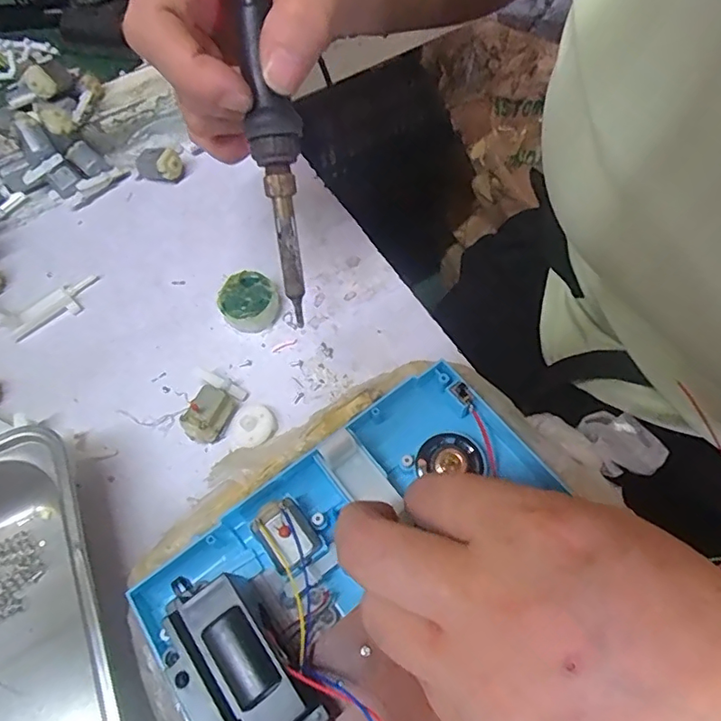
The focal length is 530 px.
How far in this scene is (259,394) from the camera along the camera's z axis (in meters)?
0.29

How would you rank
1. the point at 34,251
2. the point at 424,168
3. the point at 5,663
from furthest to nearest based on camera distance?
the point at 424,168 → the point at 34,251 → the point at 5,663

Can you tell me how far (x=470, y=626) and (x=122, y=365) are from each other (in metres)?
0.24

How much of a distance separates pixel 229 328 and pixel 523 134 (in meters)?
0.63

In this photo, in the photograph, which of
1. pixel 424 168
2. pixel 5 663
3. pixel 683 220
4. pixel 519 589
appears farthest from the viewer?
pixel 424 168

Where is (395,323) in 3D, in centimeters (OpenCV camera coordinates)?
(2.0, -2.1, 30.3)

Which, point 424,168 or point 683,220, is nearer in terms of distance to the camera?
point 683,220

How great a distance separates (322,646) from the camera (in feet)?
0.65

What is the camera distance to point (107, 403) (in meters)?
0.29

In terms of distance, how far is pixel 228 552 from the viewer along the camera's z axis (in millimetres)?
219

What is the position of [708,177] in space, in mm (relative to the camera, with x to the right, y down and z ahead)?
(120, -63, 183)

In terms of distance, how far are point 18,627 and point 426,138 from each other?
38.15 inches

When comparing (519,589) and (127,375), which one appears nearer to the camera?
(519,589)

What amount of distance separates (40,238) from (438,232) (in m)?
0.83

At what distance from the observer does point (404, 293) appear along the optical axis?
0.31m

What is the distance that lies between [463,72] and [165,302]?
0.56m

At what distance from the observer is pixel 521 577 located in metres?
0.14

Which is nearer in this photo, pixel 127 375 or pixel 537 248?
pixel 127 375

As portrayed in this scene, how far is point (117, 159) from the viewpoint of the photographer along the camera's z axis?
0.38m

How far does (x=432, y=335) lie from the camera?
29.8cm

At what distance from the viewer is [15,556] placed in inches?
9.90

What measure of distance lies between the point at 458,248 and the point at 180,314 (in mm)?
832

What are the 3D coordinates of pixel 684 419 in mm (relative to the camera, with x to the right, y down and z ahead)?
(175, 32, 286)
